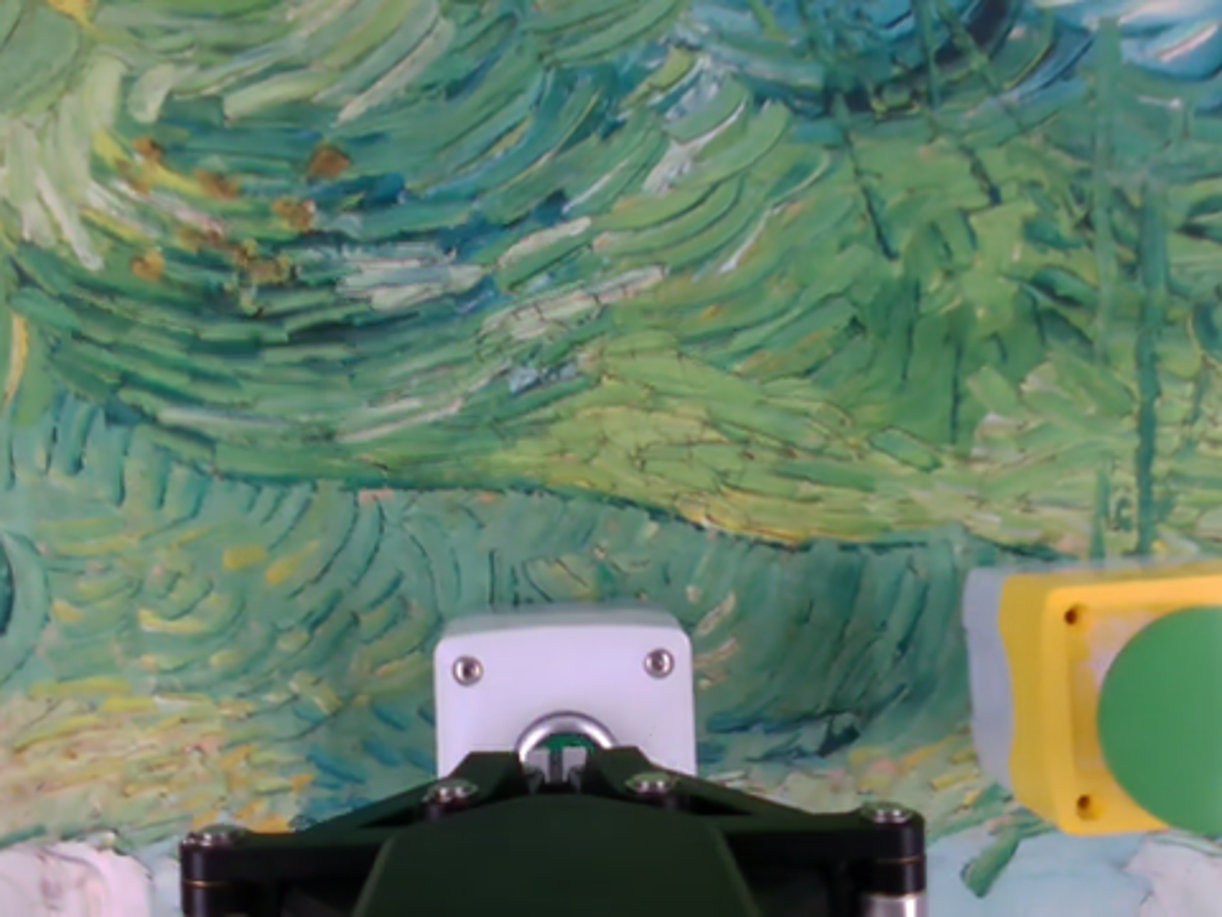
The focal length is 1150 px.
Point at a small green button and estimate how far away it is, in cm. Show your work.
Position in the image: (1215, 696)
Edge pixels: (1214, 607), (1214, 834)
Apparent size = 834 − 607 = 227 px
Physical size ≈ 5.9 cm
Distance = focal length × physical size / apparent size = 1150 × 5.9 / 227 = 29.9 cm
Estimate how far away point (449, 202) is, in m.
0.384
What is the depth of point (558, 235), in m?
0.384
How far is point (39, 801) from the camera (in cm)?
38.4
